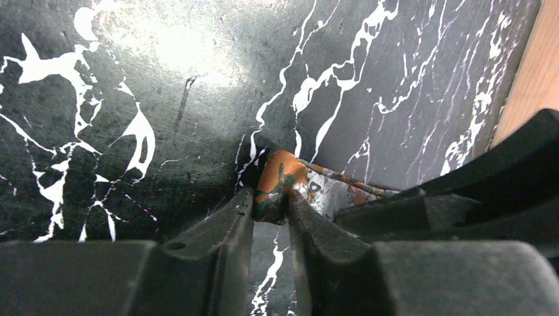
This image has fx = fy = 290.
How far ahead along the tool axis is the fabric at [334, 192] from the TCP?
Approximately 0.7 inches.
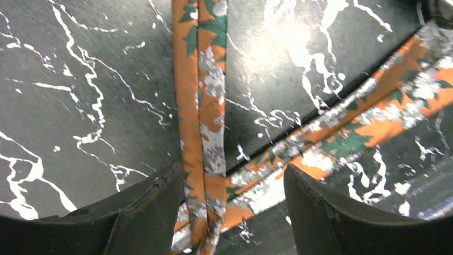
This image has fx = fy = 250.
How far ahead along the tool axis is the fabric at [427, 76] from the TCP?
Approximately 2.7 inches.
